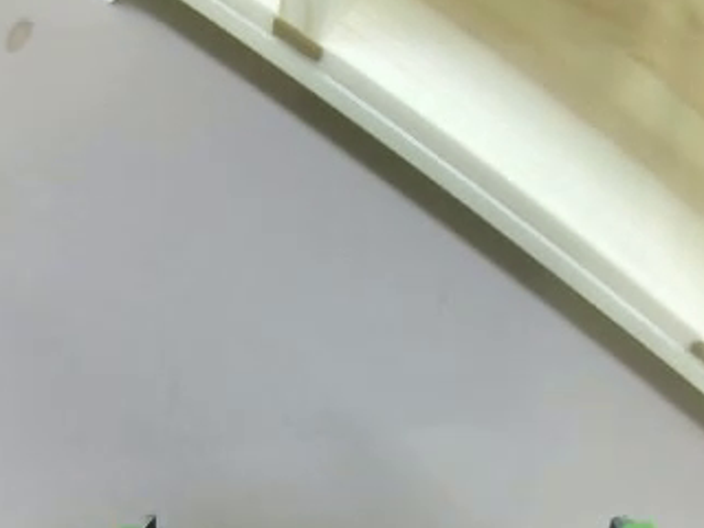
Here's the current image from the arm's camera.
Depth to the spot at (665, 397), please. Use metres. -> It's about 0.333m away.
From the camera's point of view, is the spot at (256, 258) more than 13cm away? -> Yes
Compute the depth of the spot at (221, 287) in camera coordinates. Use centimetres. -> Its depth is about 31.3cm.
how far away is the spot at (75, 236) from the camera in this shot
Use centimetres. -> Close to 30.9cm.
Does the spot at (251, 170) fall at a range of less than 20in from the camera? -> Yes
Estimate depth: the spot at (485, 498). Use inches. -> Close to 12.2in.
